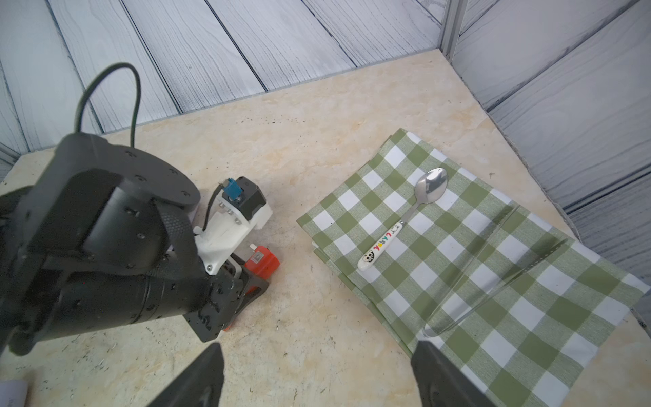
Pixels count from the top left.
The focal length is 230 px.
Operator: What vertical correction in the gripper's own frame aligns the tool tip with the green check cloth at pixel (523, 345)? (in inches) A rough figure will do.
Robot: The up/down offset of the green check cloth at pixel (523, 345) from the tool axis, in gripper coordinates, is 5 in down.
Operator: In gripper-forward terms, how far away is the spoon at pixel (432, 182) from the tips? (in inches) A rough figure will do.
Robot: Roughly 9 in ahead of the tips.
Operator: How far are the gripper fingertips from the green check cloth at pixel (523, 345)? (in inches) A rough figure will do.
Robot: Roughly 10 in.
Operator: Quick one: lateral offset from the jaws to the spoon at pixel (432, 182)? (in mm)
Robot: Roughly 147 mm to the right for the spoon at pixel (432, 182).
